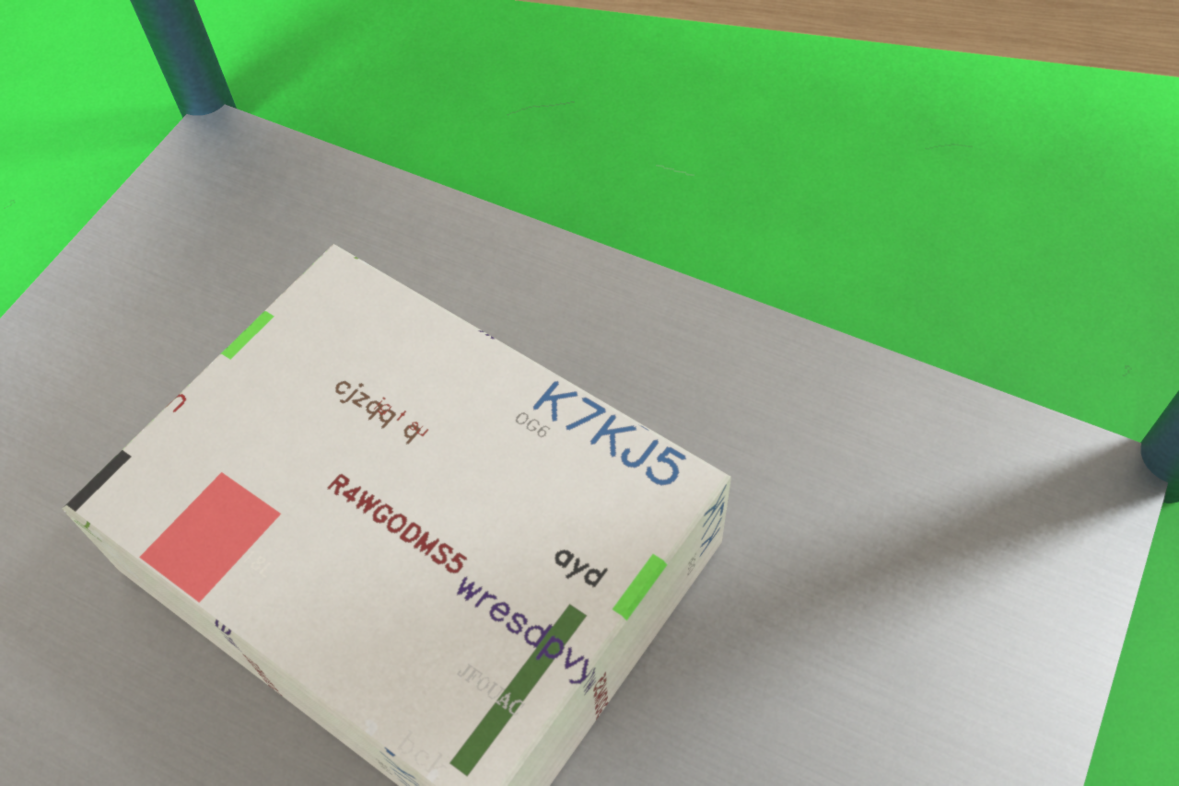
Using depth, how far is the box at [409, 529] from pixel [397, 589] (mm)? roughly 10 mm
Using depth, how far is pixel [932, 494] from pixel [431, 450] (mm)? roughly 92 mm
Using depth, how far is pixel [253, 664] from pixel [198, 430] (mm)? roughly 40 mm
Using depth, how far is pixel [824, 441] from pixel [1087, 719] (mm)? roughly 65 mm
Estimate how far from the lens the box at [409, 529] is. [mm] roughly 188 mm
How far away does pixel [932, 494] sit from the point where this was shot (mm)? roughly 218 mm
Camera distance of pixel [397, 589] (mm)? roughly 183 mm
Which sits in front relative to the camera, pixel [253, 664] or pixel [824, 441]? pixel [253, 664]
